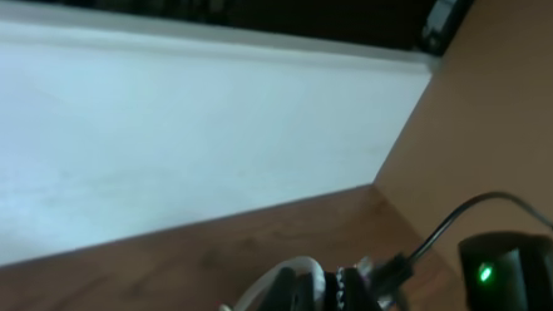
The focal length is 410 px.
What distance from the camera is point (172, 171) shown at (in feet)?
2.274

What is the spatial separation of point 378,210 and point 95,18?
2.600 feet

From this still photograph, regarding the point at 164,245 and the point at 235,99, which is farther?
the point at 164,245

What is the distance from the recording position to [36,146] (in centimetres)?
54.0

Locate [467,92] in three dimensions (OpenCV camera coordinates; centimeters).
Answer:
(43.6, -14.5, 88.8)

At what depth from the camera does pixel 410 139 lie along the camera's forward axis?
1.024 metres

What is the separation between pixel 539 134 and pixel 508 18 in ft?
0.828

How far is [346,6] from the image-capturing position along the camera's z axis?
833mm

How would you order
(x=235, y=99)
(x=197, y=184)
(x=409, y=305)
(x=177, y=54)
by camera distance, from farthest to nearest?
(x=409, y=305) → (x=197, y=184) → (x=235, y=99) → (x=177, y=54)

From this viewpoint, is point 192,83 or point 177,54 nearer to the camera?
point 177,54

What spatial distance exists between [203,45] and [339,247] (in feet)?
1.754

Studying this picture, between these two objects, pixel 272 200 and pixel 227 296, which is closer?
pixel 227 296

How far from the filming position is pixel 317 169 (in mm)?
941

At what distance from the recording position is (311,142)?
0.856 meters

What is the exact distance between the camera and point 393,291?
1.043ft

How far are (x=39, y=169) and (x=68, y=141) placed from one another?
53 mm

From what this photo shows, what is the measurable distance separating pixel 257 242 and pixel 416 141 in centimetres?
48.1

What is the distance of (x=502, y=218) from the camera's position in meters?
0.850

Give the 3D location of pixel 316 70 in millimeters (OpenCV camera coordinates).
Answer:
(74, -153, 730)

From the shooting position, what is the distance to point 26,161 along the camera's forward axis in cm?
54.5

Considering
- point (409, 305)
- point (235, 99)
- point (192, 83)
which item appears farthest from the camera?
point (409, 305)

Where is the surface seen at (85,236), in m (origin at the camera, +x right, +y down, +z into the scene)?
(-0.299, 0.128, 0.679)

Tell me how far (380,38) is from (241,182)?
1.565 ft
